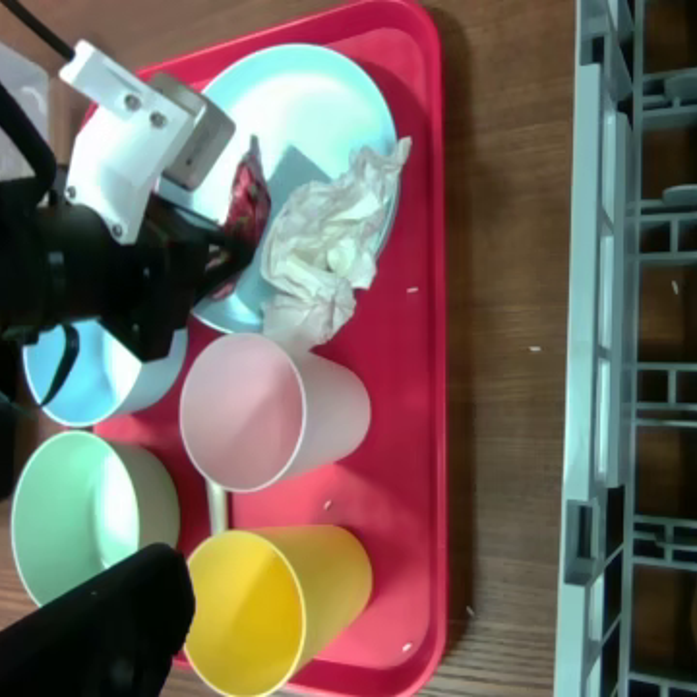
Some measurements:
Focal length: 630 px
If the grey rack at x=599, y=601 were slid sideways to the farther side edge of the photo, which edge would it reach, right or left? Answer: left
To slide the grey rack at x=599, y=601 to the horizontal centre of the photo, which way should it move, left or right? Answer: left
